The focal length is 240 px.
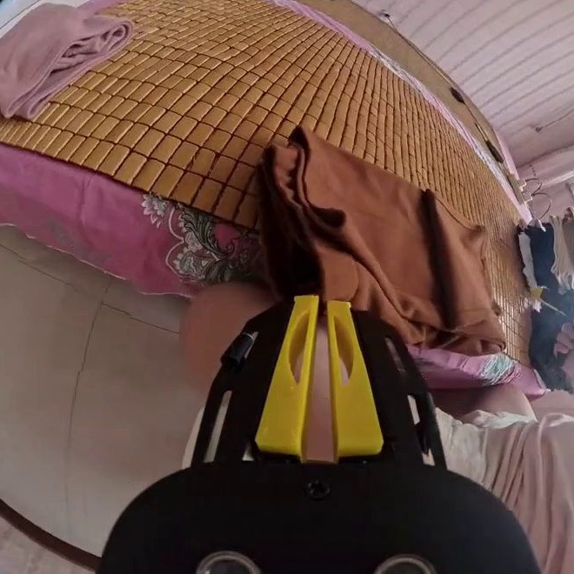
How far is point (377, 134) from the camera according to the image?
45.1cm

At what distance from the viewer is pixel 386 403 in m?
0.07

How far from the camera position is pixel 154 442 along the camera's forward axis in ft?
1.94

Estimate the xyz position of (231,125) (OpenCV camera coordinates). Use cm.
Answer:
(-8.5, -22.4, 30.1)

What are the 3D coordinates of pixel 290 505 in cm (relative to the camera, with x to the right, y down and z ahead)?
(-0.1, 4.8, 4.1)

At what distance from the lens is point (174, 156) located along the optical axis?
0.854ft

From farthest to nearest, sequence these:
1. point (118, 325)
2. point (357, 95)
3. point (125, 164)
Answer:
point (118, 325) → point (357, 95) → point (125, 164)

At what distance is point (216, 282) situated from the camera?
0.955 feet

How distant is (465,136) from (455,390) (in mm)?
1076

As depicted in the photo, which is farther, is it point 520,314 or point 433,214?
point 520,314

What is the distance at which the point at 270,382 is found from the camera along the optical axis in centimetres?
7.7

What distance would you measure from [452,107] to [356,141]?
1.06 meters

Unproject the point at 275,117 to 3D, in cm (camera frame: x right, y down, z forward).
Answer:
(-2.8, -26.5, 33.6)

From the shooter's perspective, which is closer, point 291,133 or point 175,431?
point 291,133

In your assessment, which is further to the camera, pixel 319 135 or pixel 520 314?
pixel 520 314

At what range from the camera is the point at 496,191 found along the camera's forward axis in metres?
0.78

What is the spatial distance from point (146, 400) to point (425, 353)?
0.74 m

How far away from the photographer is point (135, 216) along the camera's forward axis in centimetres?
25.2

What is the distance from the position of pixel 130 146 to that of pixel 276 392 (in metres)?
0.32

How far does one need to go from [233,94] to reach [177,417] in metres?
0.79

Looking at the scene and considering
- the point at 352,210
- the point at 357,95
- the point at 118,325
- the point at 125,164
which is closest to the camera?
the point at 125,164

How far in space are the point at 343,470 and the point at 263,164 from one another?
0.996ft

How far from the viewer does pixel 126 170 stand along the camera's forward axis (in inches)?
9.23
